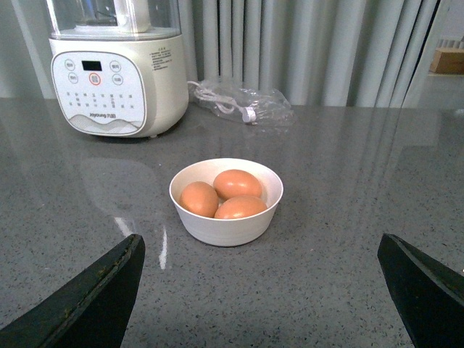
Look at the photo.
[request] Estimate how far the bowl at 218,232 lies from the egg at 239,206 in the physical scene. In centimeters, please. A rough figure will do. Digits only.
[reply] 3
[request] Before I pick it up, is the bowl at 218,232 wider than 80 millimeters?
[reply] yes
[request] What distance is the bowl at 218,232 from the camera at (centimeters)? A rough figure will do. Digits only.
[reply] 27
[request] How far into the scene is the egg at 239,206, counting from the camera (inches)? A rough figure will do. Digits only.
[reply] 11
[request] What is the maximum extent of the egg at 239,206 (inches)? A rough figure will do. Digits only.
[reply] 2
